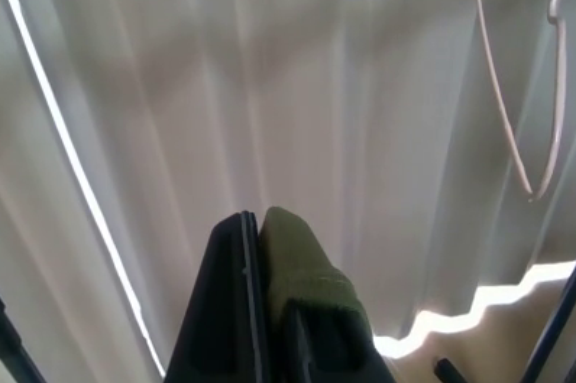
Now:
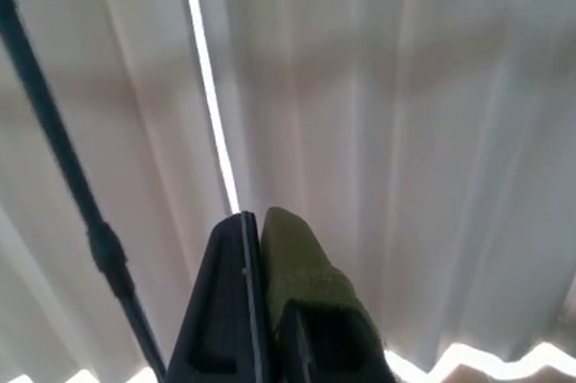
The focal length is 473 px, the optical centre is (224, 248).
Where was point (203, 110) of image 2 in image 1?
[50, 130]
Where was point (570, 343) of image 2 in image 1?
[441, 304]
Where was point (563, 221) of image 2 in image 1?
[412, 186]
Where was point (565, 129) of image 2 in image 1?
[395, 100]
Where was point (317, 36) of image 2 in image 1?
[159, 34]
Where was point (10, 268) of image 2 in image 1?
out of view
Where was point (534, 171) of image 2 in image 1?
[380, 144]
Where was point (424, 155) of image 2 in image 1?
[286, 144]
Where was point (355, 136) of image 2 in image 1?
[218, 134]
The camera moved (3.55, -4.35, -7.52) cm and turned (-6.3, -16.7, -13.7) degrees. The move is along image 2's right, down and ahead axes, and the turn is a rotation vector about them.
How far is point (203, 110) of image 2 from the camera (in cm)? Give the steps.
Match in image 1: (50, 130)
Lens distortion: small
Corrected for the turn = (50, 130) rotated by (6.3, 16.7, 13.7) degrees = (228, 59)
Shift in y = 59 - 110 = -51 px
Pixels from centre = 59 - 248 = -189 px
Depth = (focal length * move down - pixels from centre * move ahead) / shift = (473 * (-4.35) - (-189) * (-7.52)) / (-51) = (-2057.55 - 1421.28) / (-51) = -3478.83 / (-51) = 68.2 cm
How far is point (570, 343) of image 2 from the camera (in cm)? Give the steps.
Match in image 1: (441, 304)
Lens distortion: small
Corrected for the turn = (441, 304) rotated by (6.3, 16.7, 13.7) degrees = (615, 335)
Shift in x = 615 - 570 = 45 px
Pixels from centre = 615 - 224 = 391 px
Depth = (focal length * move right - pixels from centre * move ahead) / shift = (473 * 3.55 - 391 * (-7.52)) / 45 = (1679.15 - (-2940.32)) / 45 = 4619.47 / 45 = 102.7 cm
